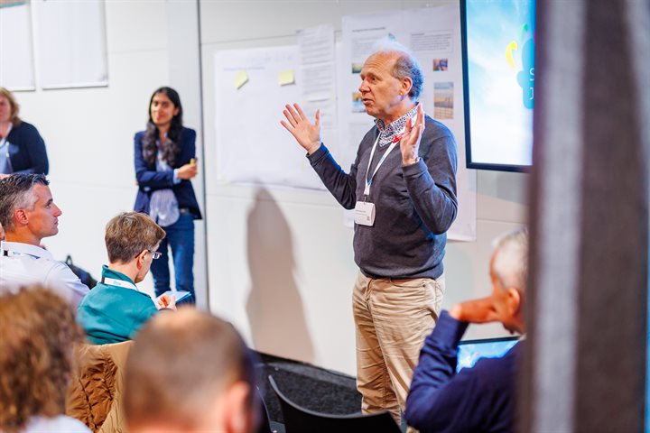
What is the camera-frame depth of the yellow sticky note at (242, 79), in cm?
386.1
